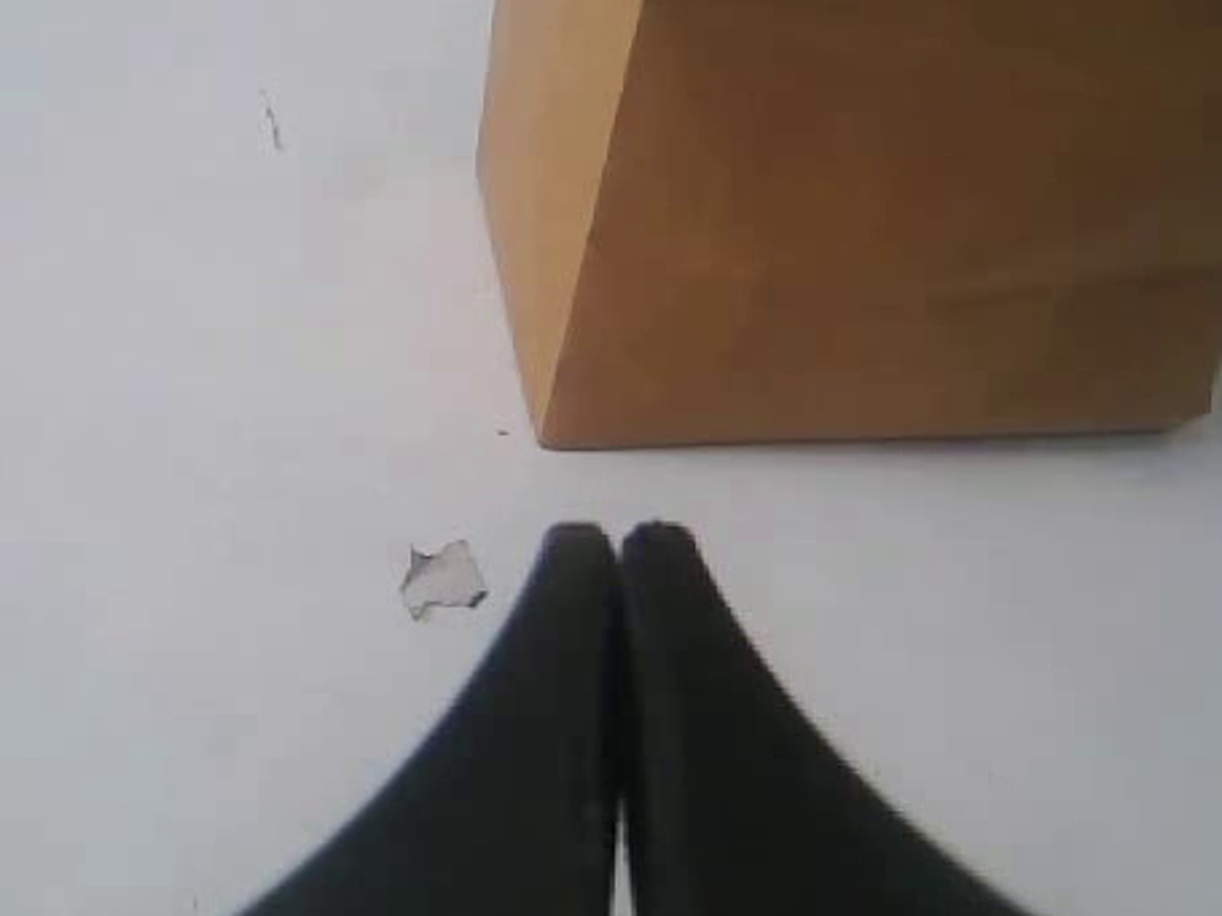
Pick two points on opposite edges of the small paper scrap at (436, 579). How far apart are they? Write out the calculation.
Physical size ≈ 1.9 cm
Edges: (402, 587), (478, 570)
Size in pixels = √((478 − 402)² + (587 − 570)²) = 78 px
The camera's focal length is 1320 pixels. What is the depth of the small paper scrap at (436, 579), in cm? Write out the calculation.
Distance = focal length × physical size / size in pixels = 1320 × 1.9 / 78 = 32.2 cm
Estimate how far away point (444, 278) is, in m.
0.424
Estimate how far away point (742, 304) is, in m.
0.334
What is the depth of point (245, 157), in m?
0.462
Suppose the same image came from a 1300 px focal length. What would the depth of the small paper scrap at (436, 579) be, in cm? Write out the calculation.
Distance = focal length × physical size / size in pixels = 1300 × 1.9 / 78 = 31.7 cm
